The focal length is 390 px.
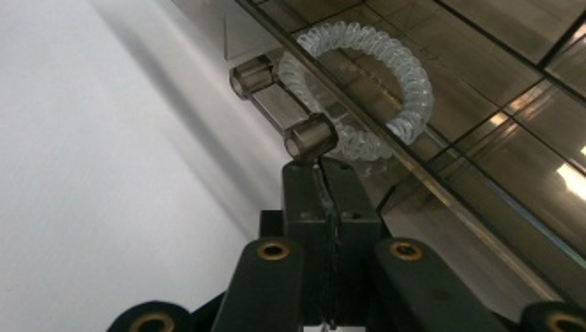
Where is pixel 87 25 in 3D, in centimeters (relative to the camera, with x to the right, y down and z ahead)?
(-10.4, -7.1, 19.0)

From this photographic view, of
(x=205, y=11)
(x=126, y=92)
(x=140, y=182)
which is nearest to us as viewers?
(x=140, y=182)

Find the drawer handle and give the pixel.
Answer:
[283, 113]

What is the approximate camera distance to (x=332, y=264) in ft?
0.25

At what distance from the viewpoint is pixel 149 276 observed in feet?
0.42

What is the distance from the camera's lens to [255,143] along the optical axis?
0.16 meters

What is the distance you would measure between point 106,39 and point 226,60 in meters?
0.06

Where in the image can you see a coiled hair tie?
(376, 80)

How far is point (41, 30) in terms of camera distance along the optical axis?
186 mm

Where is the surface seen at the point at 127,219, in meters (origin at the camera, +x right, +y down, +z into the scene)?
(-0.061, 0.020, 0.139)

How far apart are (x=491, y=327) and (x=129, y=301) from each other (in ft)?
0.36

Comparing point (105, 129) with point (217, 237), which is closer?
point (217, 237)

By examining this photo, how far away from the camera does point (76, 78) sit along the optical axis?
0.17 meters

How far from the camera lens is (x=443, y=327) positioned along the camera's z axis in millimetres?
53

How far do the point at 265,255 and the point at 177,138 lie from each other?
104 millimetres

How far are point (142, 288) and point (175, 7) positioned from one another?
0.479 feet

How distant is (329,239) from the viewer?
0.08 m

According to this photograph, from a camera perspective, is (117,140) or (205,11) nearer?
(117,140)

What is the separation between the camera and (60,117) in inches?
6.29
